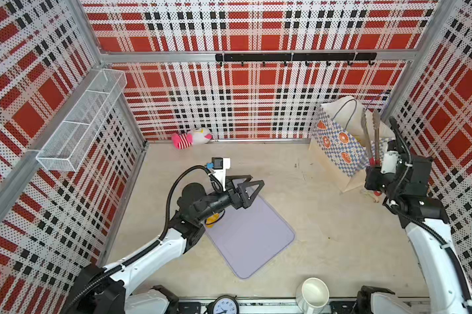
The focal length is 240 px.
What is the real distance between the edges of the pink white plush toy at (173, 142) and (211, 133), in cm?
18.8
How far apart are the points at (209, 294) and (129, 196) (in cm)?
53.4
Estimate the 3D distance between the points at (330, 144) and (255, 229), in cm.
45.7
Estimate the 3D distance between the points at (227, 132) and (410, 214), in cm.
92.1
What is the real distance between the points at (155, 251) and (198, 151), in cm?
73.0
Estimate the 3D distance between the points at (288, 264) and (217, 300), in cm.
26.6
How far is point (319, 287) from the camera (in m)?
0.797
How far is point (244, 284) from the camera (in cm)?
80.8
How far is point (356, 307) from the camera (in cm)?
73.6
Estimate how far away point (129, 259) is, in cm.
47.4
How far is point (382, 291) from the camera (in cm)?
65.9
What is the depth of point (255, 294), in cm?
79.3
